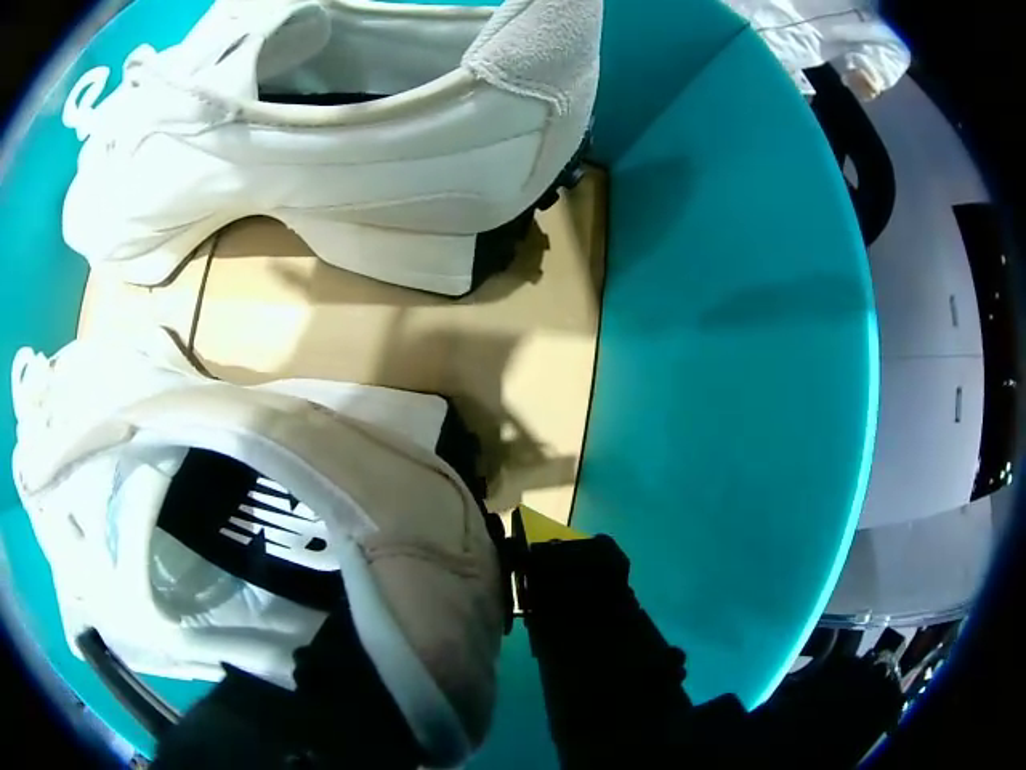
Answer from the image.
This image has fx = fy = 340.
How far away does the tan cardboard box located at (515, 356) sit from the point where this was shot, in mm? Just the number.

159

